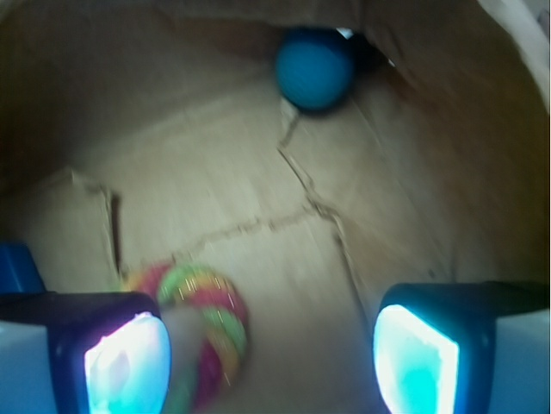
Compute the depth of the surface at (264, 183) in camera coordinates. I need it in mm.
151mm.
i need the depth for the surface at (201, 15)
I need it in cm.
12.4cm.
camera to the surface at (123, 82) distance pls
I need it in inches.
5.6in.
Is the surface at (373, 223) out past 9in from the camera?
Nope.
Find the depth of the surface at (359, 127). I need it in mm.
162mm.
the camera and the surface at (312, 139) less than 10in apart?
Yep.
